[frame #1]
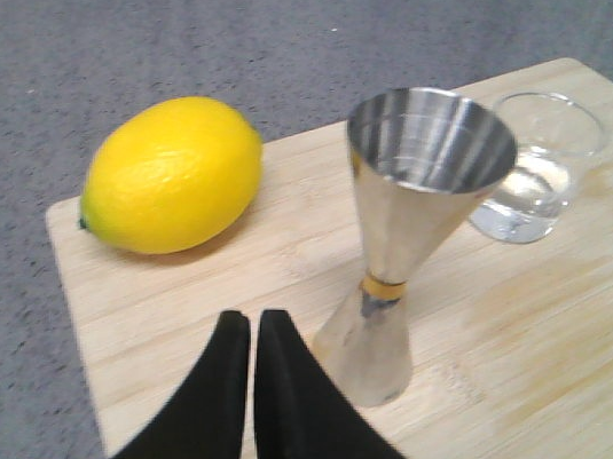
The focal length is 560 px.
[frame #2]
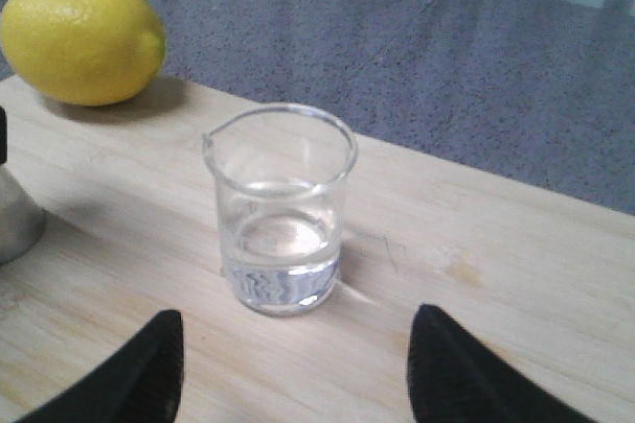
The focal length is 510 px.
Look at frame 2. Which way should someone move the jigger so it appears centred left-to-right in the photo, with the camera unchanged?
Right.
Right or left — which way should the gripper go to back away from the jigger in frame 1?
Left.
